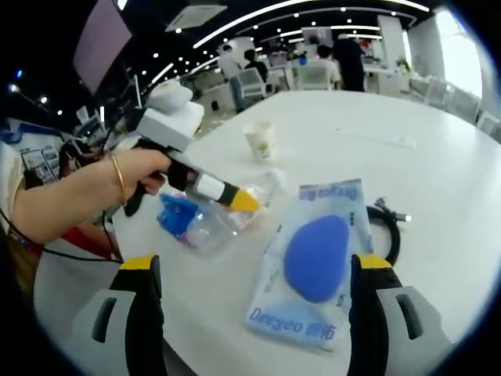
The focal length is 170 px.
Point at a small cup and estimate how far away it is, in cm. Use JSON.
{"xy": [260, 132], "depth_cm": 33.0}
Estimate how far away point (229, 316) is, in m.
0.153
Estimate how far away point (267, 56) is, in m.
2.730
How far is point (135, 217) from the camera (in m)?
0.368
